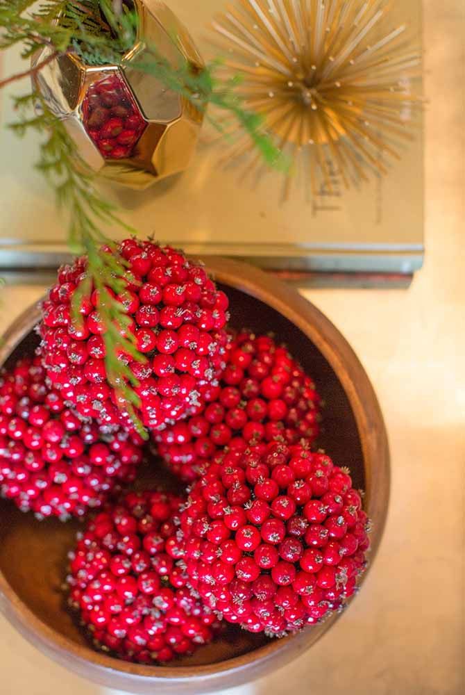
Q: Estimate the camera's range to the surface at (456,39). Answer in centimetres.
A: The distance between the lens and the surface at (456,39) is 77.3 cm.
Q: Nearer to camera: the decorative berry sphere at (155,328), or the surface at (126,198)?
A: Of the decorative berry sphere at (155,328) and the surface at (126,198), the shallower in depth is the decorative berry sphere at (155,328).
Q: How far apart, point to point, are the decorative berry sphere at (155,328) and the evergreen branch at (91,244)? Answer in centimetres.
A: As the crow flies, the decorative berry sphere at (155,328) to the evergreen branch at (91,244) is 8.1 cm.
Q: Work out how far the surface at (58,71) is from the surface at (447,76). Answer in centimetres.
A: A string stretched from the surface at (58,71) to the surface at (447,76) would measure 30.9 cm.
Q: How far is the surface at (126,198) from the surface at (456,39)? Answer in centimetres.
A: The distance from the surface at (126,198) to the surface at (456,39) is 26.5 cm.
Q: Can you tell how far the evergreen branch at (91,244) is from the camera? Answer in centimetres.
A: Measured from the camera, the evergreen branch at (91,244) is 50.5 cm away.
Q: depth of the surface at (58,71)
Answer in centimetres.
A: The distance between the lens and the surface at (58,71) is 59.7 cm.
